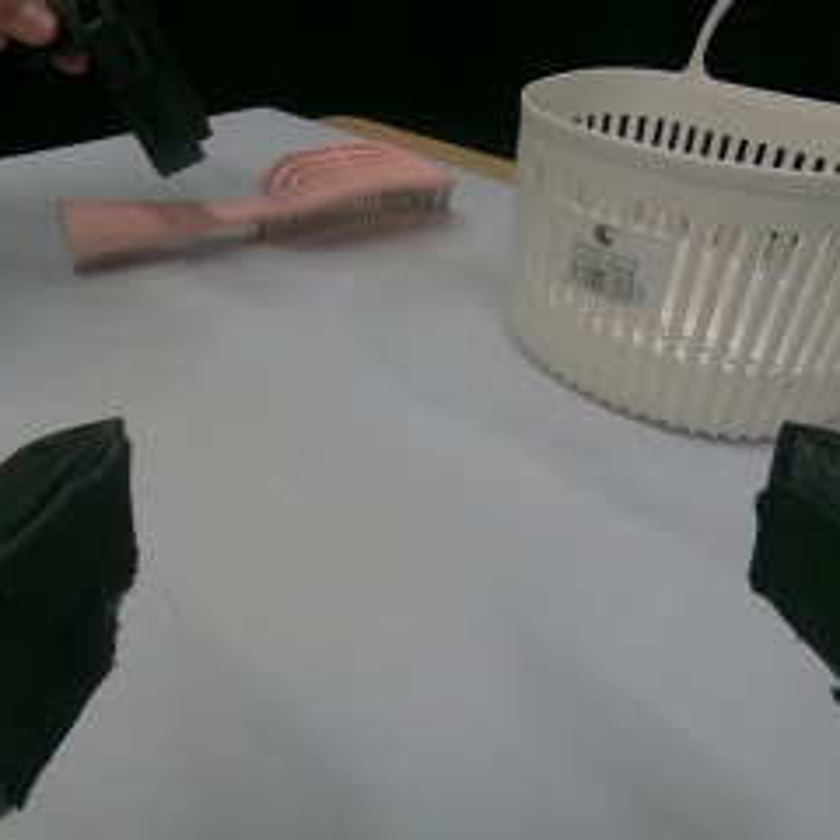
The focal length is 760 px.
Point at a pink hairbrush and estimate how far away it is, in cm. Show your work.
Location: (344, 187)
Endpoints: (65, 244), (439, 169)
Apparent size = √((439 − 65)² + (244 − 169)²) = 381 px
Physical size ≈ 21.2 cm
Depth = focal length × physical size / apparent size = 760 × 21.2 / 381 = 42.3 cm
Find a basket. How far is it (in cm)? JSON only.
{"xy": [740, 211], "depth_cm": 23.0}
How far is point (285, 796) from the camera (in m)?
0.17
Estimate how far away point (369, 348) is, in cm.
33.4
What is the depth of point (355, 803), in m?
0.17
